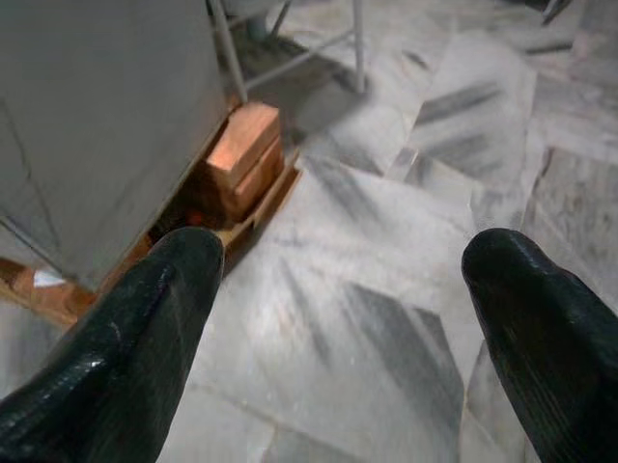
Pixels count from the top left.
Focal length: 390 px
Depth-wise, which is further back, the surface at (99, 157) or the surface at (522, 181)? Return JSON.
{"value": "surface at (522, 181)"}
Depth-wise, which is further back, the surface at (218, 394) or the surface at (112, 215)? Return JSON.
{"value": "surface at (218, 394)"}
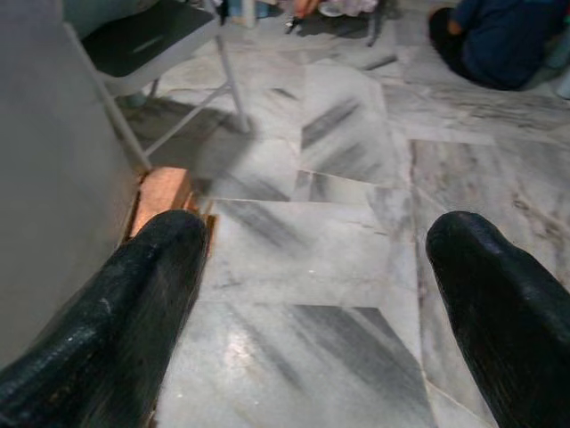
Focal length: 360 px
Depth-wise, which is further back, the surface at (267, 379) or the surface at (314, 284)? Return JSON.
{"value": "surface at (314, 284)"}
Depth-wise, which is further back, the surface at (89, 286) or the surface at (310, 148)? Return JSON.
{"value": "surface at (310, 148)"}
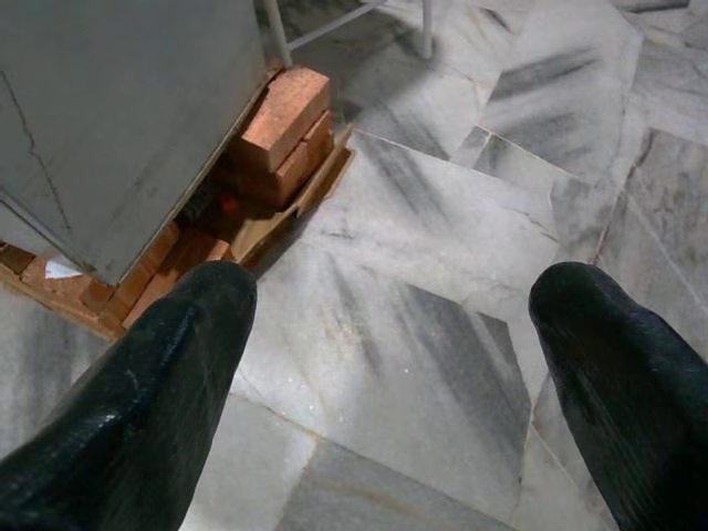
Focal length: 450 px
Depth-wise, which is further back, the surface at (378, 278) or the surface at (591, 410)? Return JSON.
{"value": "surface at (378, 278)"}
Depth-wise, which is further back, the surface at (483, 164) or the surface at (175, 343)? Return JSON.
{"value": "surface at (483, 164)"}
